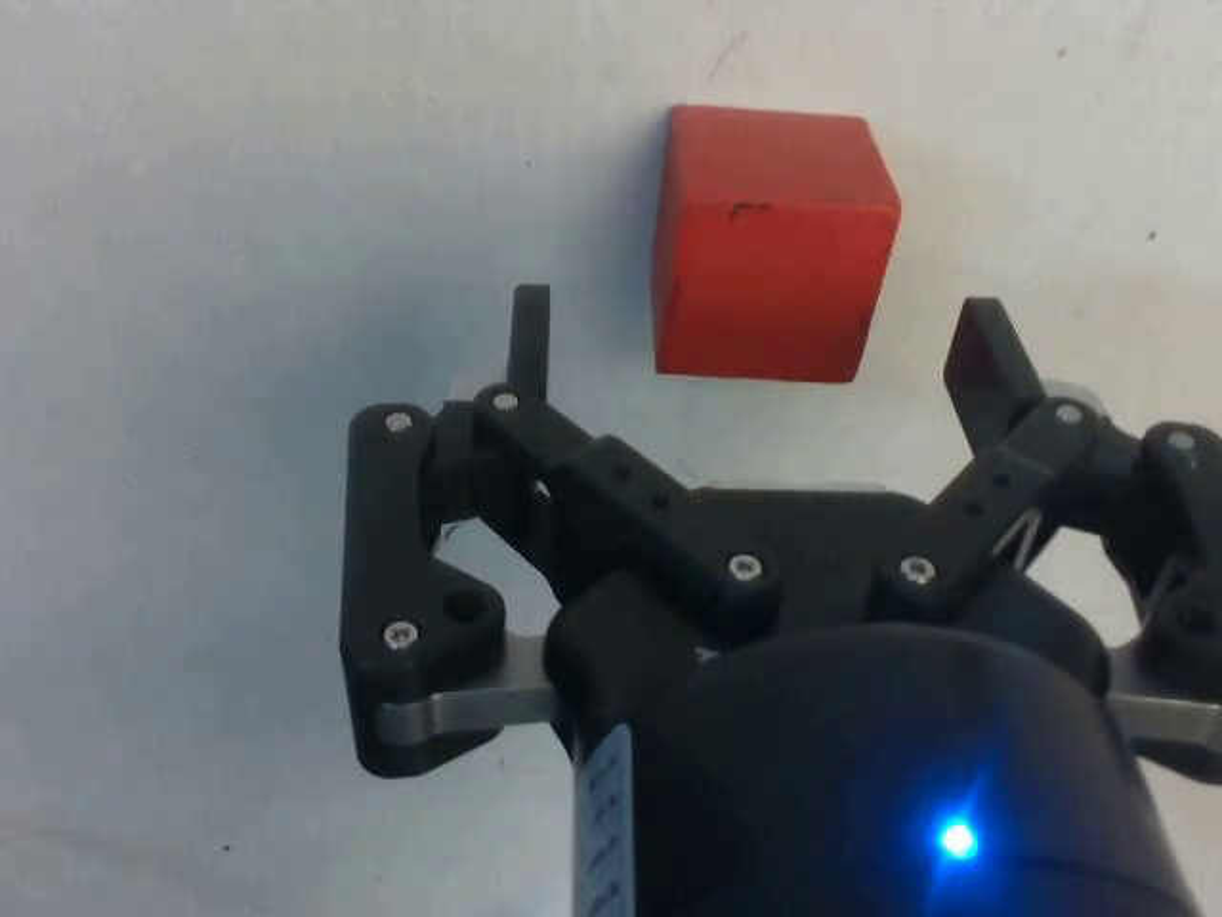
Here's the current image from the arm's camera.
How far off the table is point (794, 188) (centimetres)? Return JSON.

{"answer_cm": 4.3}

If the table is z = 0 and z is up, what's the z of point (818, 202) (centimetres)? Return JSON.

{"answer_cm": 4.9}

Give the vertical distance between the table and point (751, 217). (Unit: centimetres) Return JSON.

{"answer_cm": 5.1}

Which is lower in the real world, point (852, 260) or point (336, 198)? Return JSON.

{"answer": "point (336, 198)"}

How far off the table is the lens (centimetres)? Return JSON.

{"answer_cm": 28.6}

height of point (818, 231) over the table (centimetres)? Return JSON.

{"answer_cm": 5.1}

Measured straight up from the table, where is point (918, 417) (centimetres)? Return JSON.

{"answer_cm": 0.0}

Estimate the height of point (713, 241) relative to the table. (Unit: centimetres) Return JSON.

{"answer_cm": 5.1}

